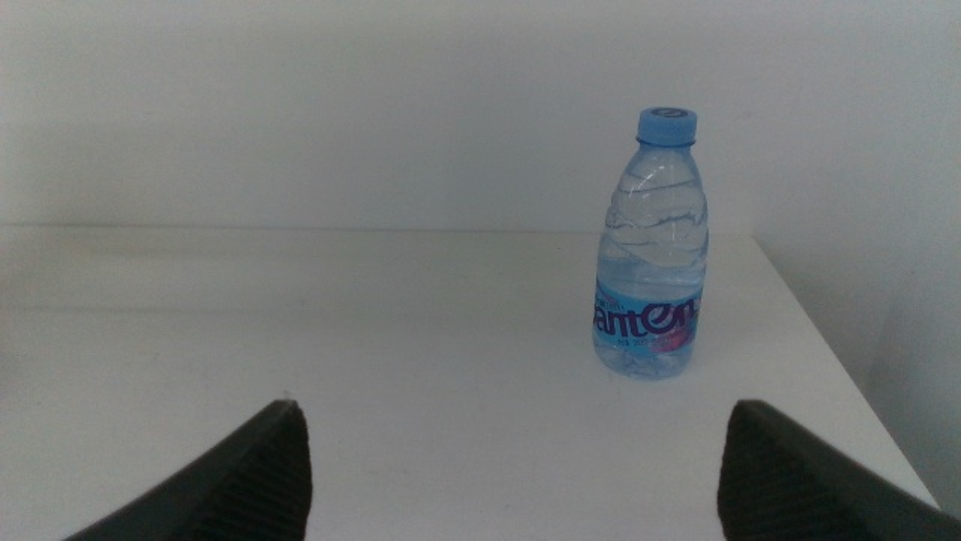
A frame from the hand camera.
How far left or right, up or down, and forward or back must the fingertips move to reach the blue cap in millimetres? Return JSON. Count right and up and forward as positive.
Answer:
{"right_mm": 97, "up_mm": 17, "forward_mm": 282}
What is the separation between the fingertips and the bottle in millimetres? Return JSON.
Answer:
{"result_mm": 304}
